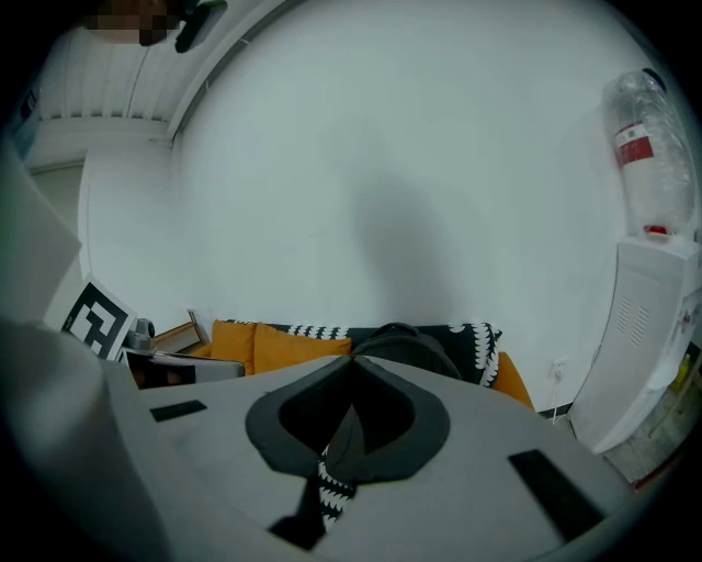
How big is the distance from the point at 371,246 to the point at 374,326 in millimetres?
278

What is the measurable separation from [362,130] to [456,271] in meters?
0.511

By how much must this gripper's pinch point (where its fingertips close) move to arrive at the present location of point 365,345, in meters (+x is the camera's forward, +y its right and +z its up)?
(0.367, 0.047, -0.150)

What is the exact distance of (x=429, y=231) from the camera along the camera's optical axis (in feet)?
1.393

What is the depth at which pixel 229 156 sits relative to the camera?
675 mm

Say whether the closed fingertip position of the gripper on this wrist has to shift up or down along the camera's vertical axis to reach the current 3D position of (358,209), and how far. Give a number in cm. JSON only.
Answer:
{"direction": "up", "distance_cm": 26.2}

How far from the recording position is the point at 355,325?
23.68 inches

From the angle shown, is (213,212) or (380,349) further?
(213,212)

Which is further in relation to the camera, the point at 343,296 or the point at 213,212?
the point at 213,212

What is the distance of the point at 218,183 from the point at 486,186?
1.275 m

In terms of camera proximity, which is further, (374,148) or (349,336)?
(349,336)

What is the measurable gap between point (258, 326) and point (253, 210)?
558 mm

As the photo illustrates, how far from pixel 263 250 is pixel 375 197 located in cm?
54.6

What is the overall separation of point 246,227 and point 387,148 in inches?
28.14

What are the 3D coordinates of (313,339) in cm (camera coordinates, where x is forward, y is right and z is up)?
(57.4, -14.3, -22.8)

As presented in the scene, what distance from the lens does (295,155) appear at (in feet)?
1.714

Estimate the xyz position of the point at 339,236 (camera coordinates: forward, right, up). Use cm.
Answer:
(53.8, -4.3, 13.4)

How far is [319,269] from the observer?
603mm

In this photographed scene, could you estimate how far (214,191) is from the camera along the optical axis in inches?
31.43

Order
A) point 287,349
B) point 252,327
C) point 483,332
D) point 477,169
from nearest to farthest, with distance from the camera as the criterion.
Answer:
point 477,169 < point 483,332 < point 287,349 < point 252,327

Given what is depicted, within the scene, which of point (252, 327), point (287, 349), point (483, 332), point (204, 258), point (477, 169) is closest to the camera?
point (477, 169)

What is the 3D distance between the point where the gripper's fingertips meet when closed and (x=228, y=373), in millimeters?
133

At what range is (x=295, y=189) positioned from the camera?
560 millimetres

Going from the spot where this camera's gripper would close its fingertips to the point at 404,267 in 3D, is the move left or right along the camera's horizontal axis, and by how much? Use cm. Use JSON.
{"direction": "right", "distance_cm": 16.0}

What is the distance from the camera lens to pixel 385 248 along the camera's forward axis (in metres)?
0.488

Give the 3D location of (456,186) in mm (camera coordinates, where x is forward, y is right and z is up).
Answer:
(364, 275, 240)

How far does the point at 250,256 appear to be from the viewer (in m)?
0.756
